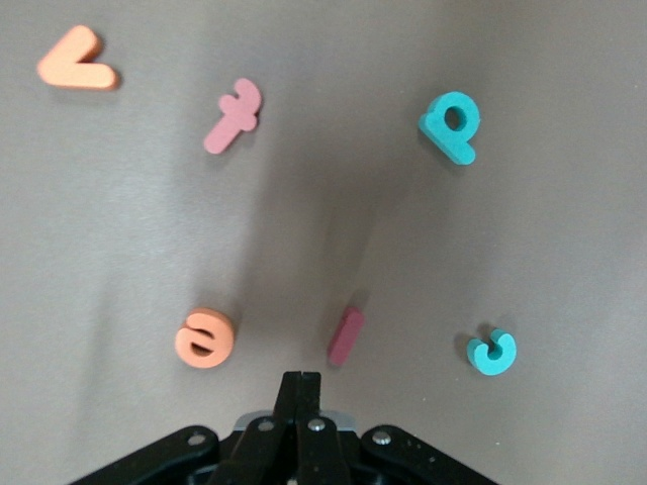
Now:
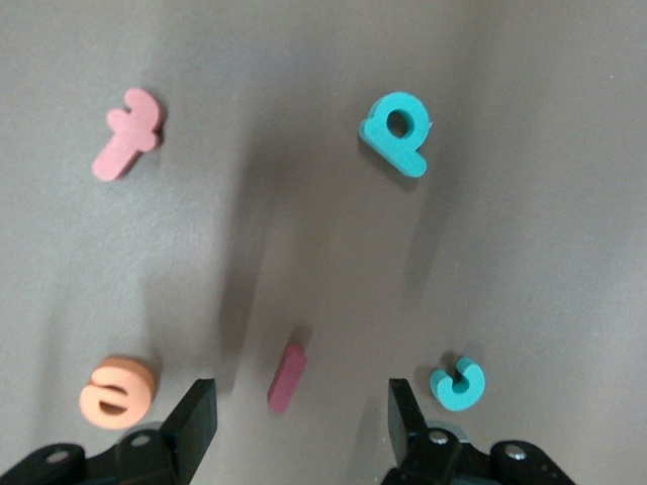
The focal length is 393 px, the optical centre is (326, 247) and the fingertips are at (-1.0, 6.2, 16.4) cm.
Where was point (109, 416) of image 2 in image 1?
[198, 356]
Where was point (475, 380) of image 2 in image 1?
[508, 348]
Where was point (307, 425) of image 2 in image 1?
[359, 380]
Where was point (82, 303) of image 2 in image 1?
[180, 258]
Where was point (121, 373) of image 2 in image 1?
[211, 320]
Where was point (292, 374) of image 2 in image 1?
[351, 333]
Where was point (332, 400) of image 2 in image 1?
[381, 359]
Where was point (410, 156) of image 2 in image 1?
[462, 146]
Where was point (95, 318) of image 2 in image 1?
[190, 271]
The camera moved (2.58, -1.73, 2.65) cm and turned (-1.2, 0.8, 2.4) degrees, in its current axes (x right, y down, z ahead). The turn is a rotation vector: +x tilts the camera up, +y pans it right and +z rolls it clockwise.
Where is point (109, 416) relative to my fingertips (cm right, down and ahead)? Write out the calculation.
Same point in image 1: (198, 356)
Lens distortion: small
Without the rotation = (198, 356) rotated by (1.2, -0.8, -2.4) degrees = (197, 353)
Disparity in x = 197 - 109 = 88 px
Pixels from centre = 197 - 326 = -129 px
Depth = (focal length · move right - pixels from centre · move ahead) / disparity = (393 · 2.58 - (-129) · 2.65) / 88 = (1013.94 - (-341.85)) / 88 = 1355.79 / 88 = 15.4 cm
Right of the camera ≈ -8.7 cm
Down from the camera ≈ 6.7 cm
From the fingertips = (right, down, depth) - fingertips = (-8.7, 6.7, 15.4) - (-1.0, 6.2, 16.4) = (-7.7, 0.5, -1.0) cm
Between the fingers? no
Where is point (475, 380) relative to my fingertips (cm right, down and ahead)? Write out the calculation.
Same point in image 1: (508, 348)
Lens distortion: small
Without the rotation = (508, 348) rotated by (1.2, -0.8, -2.4) degrees = (504, 331)
Disparity in y = 331 - 380 = -49 px
Pixels from centre = 331 - 247 = 84 px
Depth = (focal length · move down - pixels from centre · move ahead) / disparity = (393 · (-1.73) - 84 · 2.65) / (-49) = (-679.89 - 222.6) / (-49) = -902.49 / (-49) = 18.4 cm
Right of the camera = (x - centre x) · depth / focal length = (475 - 326) · 18.4 / 393 = 7.0 cm
Down from the camera = (y - centre y) · depth / focal length = (380 - 247) · 18.4 / 393 = 6.2 cm
From the fingertips = (right, down, depth) - fingertips = (7.0, 6.2, 18.4) - (-1.0, 6.2, 16.4) = (8.0, 0.0, 2.0) cm
Between the fingers? no
